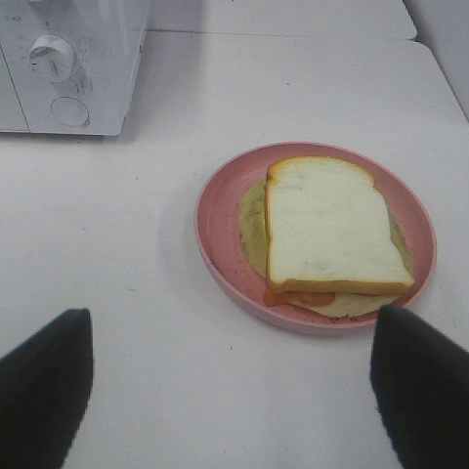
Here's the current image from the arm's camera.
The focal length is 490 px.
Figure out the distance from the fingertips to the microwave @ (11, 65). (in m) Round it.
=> About 0.42 metres
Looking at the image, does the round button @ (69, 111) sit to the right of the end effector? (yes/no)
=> No
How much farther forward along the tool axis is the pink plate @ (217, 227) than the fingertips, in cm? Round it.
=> About 32 centimetres
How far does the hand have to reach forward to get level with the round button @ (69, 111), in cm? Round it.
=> About 39 centimetres
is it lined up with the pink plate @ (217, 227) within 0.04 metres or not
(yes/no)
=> No
